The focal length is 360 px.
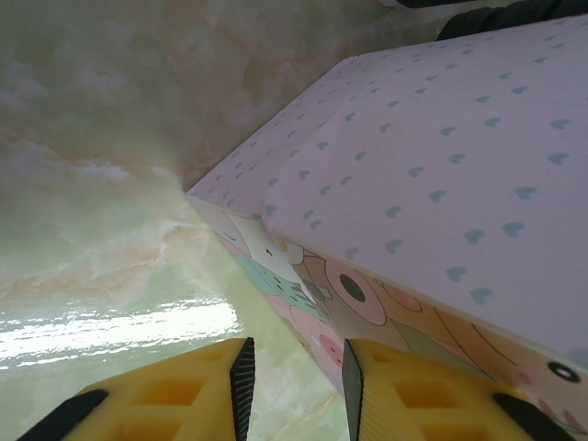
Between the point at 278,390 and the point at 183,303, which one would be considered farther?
the point at 278,390

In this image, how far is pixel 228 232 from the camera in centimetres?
14.1

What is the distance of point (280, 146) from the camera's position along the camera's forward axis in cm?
13.4

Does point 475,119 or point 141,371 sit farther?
point 475,119

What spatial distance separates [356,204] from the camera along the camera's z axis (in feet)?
0.289

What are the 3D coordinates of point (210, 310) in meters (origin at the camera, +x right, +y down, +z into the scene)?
(-0.039, 0.043, 0.171)

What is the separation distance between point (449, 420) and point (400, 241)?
0.108 ft

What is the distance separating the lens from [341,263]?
80mm

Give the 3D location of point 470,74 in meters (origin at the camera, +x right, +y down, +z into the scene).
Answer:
(0.054, -0.044, 0.109)

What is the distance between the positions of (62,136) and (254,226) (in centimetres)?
7.3

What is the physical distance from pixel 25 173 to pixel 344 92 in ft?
0.382

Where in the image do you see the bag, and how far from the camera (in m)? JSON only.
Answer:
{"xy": [441, 165], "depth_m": 0.084}

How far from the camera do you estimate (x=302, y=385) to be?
224 millimetres

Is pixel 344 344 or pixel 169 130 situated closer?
pixel 344 344

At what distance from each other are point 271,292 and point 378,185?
91 mm

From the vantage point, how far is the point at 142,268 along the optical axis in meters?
0.146

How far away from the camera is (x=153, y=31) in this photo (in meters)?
0.130

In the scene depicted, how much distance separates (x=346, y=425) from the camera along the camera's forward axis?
0.265 meters
